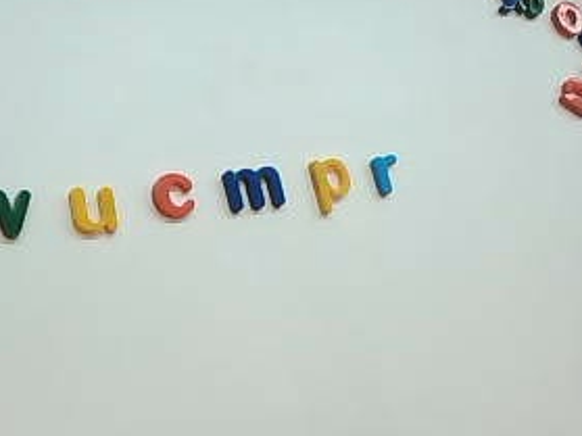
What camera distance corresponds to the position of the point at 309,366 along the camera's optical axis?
1.671 feet

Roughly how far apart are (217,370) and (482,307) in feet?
0.60

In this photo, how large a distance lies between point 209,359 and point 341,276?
0.318 ft

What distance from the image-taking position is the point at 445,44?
630 millimetres

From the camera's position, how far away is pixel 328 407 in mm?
506

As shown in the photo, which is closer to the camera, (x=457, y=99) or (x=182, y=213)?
(x=182, y=213)

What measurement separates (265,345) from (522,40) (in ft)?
0.99

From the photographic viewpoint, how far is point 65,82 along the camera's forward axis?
19.58 inches

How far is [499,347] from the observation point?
0.57 meters

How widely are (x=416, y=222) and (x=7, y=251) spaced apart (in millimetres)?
244

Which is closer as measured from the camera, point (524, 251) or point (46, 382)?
point (46, 382)

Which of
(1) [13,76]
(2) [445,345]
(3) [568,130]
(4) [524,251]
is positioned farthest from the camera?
(3) [568,130]

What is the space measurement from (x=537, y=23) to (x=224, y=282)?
0.32 m

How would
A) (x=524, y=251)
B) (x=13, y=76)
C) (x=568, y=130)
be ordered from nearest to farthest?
(x=13, y=76)
(x=524, y=251)
(x=568, y=130)

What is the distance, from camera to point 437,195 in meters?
0.59

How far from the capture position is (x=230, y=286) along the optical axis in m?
0.50

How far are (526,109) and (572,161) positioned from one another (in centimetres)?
4.8

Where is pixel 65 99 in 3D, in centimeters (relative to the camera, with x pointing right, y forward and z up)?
(-11.6, 49.4, 6.1)

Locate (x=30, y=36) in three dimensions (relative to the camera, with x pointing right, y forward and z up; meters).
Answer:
(-0.134, 0.497, 0.093)

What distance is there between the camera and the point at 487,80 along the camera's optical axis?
2.092 feet

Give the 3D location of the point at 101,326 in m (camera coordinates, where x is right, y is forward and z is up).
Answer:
(-0.094, 0.464, -0.054)

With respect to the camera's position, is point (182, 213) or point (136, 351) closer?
point (136, 351)

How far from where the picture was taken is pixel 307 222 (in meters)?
0.54
